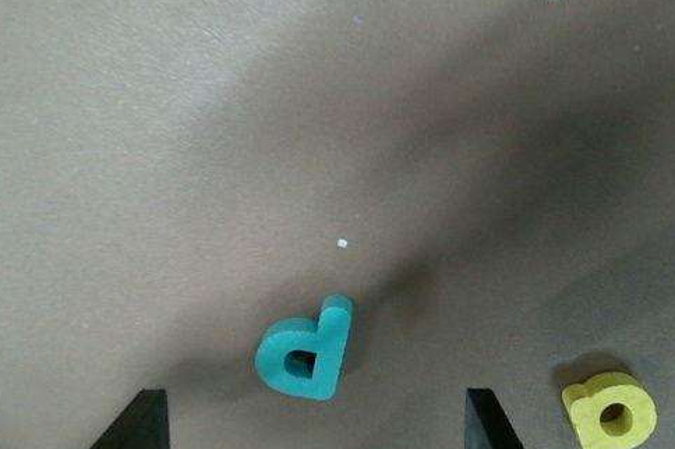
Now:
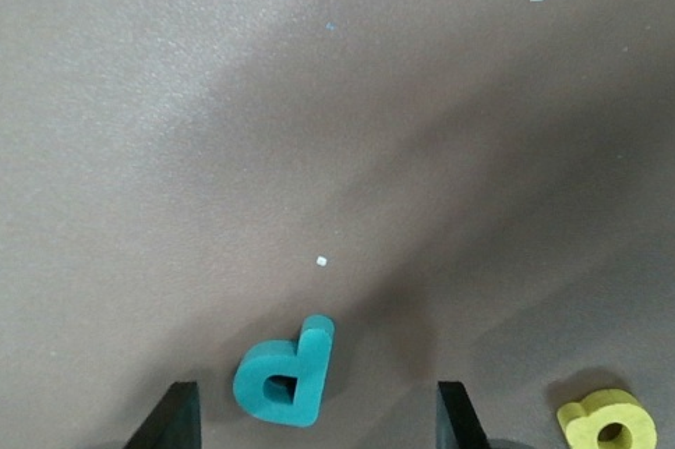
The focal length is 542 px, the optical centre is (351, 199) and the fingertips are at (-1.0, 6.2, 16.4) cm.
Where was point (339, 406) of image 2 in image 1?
[355, 381]
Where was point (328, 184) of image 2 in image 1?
[350, 170]
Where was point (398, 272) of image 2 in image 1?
[414, 255]
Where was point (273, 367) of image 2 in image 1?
[293, 343]
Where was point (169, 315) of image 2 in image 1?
[196, 292]
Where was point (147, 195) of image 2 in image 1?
[178, 177]
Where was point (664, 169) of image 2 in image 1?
[670, 163]
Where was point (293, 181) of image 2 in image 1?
[317, 167]
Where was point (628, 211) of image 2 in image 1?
[635, 202]
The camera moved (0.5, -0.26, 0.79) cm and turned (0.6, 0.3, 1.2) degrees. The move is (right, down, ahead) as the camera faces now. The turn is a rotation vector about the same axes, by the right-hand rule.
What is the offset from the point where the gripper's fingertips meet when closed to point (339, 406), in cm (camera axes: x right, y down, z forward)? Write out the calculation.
Match in image 1: (355, 381)
Lens distortion: small
Corrected for the turn = (355, 381) rotated by (-0.6, -0.3, -1.2) degrees = (356, 387)
Parallax in y = 387 - 406 = -19 px
Pixels from centre = 387 - 199 = 188 px
Depth = (focal length * move down - pixels from centre * move ahead) / parallax = (542 * (-0.26) - 188 * 0.79) / (-19) = (-140.92 - 148.52) / (-19) = -289.44 / (-19) = 15.2 cm
Right of the camera = (x - centre x) * depth / focal length = (339 - 351) * 15.2 / 542 = -0.3 cm
Down from the camera = (y - centre y) * depth / focal length = (406 - 199) * 15.2 / 542 = 5.8 cm
From the fingertips = (right, down, depth) - fingertips = (-0.3, 5.8, 15.2) - (-1.0, 6.2, 16.4) = (0.7, -0.4, -1.2) cm
If I closed now, would that point be between the fingertips? yes
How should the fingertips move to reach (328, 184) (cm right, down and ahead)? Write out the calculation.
Match in image 1: (350, 170)
Lens distortion: small
Corrected for the turn = (350, 170) rotated by (-0.6, -0.3, -1.2) degrees = (347, 176)
Parallax in x = 347 - 328 = 19 px
Pixels from centre = 347 - 351 = -4 px
Depth = (focal length * move right - pixels from centre * move ahead) / parallax = (542 * 0.5 - (-4) * 0.79) / 19 = (271 - (-3.16)) / 19 = 274.16 / 19 = 14.4 cm
Right of the camera = (x - centre x) * depth / focal length = (328 - 351) * 14.4 / 542 = -0.6 cm
Down from the camera = (y - centre y) * depth / focal length = (184 - 199) * 14.4 / 542 = -0.4 cm
From the fingertips = (right, down, depth) - fingertips = (-0.6, -0.4, 14.4) - (-1.0, 6.2, 16.4) = (0.4, -6.6, -2.0) cm
If I closed now, would that point be between the fingertips? no
